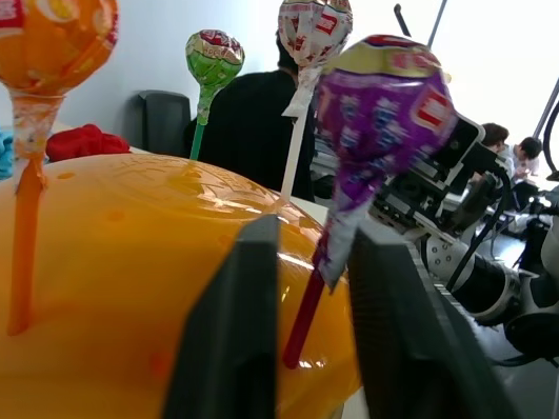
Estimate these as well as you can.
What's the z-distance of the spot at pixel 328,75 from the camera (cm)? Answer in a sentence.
From the lens, the spot at pixel 328,75 is about 8.1 cm away.
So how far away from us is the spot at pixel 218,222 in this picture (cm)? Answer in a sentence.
From the viewpoint of this photo, the spot at pixel 218,222 is 12.7 cm away.
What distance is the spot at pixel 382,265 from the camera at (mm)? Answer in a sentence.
The camera sees the spot at pixel 382,265 at a depth of 74 mm.
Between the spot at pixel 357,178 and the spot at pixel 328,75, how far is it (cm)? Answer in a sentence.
The direct distance between the spot at pixel 328,75 and the spot at pixel 357,178 works out to 2.1 cm.
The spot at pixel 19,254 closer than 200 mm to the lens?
Yes
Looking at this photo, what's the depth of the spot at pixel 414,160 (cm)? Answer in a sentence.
From the lens, the spot at pixel 414,160 is about 7.8 cm away.
